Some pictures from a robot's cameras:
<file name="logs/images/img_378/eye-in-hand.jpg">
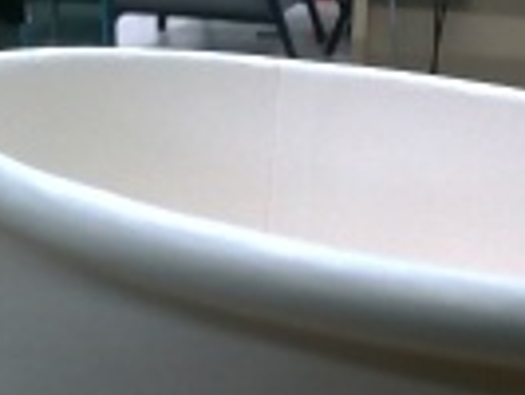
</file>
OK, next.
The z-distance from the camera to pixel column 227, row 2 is 3.26 m.
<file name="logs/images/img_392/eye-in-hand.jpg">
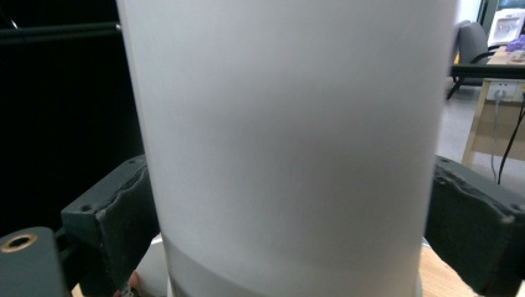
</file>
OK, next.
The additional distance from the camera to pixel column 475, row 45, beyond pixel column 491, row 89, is 1.56 m.
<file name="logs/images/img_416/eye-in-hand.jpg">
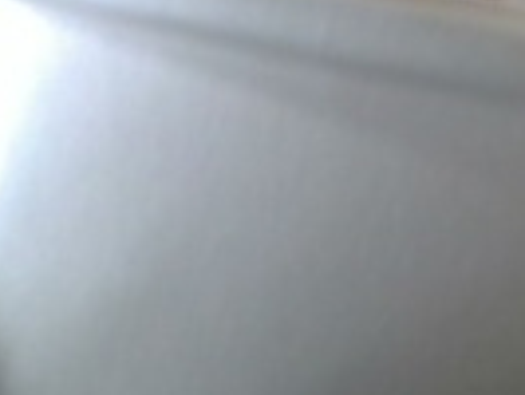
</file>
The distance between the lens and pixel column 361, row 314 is 0.05 m.
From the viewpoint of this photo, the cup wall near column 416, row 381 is 0.05 m away.
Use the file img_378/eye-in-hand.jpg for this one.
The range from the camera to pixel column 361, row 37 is 1.47 m.
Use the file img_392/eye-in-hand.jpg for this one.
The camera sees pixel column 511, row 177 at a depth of 1.43 m.
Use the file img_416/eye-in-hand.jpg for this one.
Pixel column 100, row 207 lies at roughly 0.06 m from the camera.
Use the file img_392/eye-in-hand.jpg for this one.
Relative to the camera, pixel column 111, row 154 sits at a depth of 1.00 m.
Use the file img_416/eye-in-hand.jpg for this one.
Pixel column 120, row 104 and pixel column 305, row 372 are 0.02 m apart.
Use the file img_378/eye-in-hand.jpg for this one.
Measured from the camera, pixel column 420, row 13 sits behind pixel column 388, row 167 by 1.29 m.
